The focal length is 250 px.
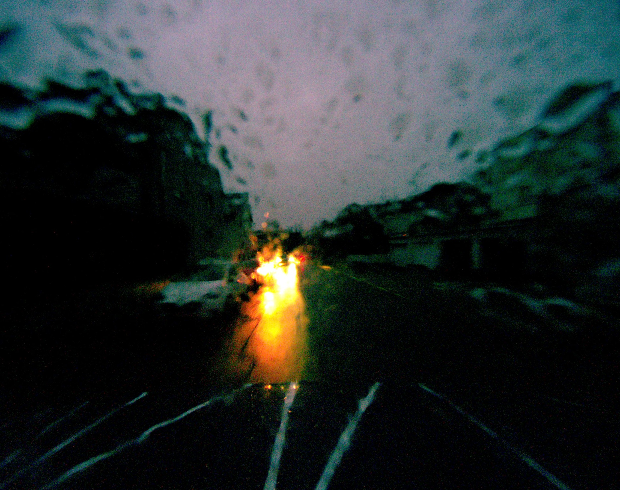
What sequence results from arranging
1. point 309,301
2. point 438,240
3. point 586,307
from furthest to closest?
point 438,240 → point 309,301 → point 586,307

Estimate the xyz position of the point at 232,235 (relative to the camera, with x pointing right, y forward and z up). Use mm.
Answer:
(-8145, 25308, 896)

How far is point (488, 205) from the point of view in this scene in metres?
28.9

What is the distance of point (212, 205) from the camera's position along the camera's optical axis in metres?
18.0

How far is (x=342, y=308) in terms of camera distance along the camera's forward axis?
788cm

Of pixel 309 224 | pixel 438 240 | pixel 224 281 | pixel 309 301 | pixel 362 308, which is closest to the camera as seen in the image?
pixel 224 281

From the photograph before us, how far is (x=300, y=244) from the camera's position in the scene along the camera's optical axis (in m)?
61.1

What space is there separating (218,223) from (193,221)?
483 centimetres

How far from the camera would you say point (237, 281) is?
750 centimetres

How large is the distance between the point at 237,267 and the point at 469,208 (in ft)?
90.5

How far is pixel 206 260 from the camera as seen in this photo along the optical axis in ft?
53.6

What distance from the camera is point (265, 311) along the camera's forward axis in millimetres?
7455

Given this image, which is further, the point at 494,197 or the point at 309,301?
the point at 494,197

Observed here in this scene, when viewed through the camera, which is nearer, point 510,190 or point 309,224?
point 510,190

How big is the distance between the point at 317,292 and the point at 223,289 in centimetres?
581

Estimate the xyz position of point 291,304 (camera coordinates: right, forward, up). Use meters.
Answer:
(-0.69, 8.55, -2.08)

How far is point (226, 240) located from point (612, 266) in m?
24.9

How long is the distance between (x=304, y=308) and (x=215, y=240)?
41.9 feet

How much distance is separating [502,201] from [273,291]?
73.0 feet

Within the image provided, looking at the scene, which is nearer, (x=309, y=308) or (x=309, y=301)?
(x=309, y=308)

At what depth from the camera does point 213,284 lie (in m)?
6.00

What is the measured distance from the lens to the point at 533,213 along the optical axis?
810 inches

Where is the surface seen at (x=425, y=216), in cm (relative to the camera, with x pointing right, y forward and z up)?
(1304, 2966, 320)
